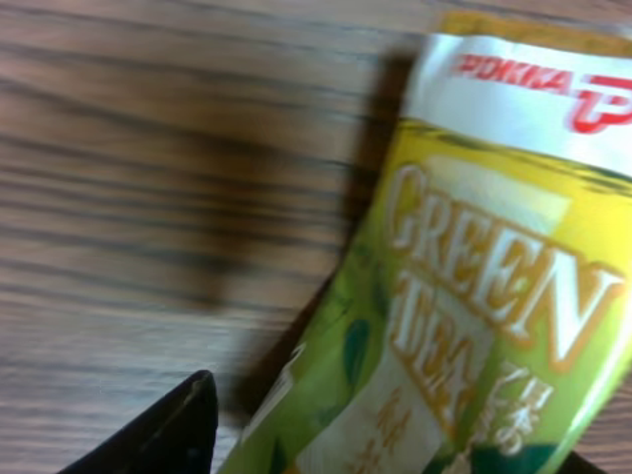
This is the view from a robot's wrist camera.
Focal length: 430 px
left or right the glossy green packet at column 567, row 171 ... right
